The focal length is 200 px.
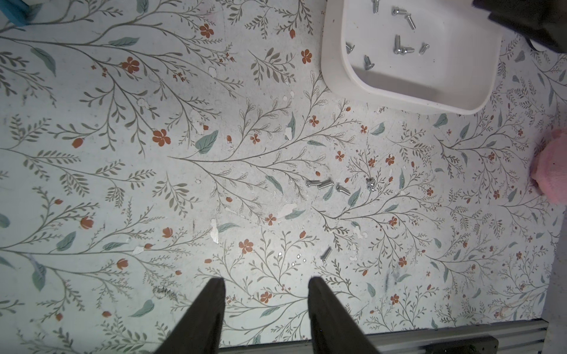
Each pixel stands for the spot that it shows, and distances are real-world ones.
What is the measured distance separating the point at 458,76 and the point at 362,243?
0.960 ft

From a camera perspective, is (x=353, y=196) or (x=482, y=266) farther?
(x=482, y=266)

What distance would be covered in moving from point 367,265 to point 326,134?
0.207 meters

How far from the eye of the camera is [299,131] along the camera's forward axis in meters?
0.268

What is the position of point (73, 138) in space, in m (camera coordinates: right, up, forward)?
(-0.201, 0.036, 0.203)

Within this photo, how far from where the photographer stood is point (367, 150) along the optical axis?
0.975 feet

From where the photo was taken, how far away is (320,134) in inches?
10.87

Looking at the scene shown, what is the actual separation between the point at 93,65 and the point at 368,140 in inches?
13.49

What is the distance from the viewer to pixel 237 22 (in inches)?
9.26

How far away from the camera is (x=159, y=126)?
0.223 meters

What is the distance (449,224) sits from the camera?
13.99 inches

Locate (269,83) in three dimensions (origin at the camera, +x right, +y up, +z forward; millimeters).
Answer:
(-1, 109, 252)

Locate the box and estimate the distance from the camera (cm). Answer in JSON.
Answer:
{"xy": [398, 95], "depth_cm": 22.3}

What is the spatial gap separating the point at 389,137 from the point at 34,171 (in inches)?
17.09

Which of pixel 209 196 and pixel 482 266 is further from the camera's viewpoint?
pixel 482 266

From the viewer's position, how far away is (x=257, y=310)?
273 millimetres

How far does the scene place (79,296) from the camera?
216mm

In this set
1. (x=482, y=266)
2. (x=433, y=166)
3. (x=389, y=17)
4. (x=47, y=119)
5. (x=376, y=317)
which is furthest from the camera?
(x=482, y=266)
